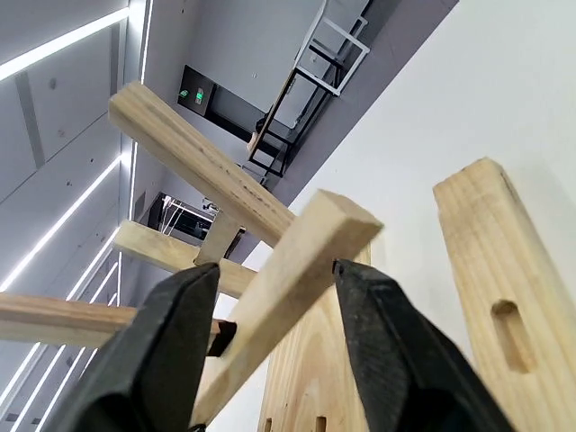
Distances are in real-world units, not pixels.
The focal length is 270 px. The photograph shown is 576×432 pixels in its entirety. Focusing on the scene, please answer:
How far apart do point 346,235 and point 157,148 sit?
13.8 cm

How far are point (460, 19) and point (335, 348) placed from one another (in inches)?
15.36

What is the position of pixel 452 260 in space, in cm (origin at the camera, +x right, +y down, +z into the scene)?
(8.6, 1.1, 14.0)

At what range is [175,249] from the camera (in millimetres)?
283

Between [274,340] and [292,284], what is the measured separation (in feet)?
0.12

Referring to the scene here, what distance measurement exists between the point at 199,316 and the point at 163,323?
2.1cm

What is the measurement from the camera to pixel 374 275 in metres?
0.08

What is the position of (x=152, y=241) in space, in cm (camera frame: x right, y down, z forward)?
(-13.5, 0.3, 28.2)

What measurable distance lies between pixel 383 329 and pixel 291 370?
212mm

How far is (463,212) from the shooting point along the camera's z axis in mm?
151

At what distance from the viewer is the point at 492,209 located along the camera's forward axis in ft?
0.44

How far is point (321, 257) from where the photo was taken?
0.344 feet

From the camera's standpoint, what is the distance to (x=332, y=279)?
0.11 metres

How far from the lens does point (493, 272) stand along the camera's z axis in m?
0.12

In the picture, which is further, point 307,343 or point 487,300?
point 307,343

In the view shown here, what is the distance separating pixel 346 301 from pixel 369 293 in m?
0.02

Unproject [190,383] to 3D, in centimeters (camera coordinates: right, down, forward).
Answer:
(-2.6, 4.0, 7.6)

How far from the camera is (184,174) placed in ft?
0.60

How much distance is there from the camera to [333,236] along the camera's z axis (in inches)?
3.93
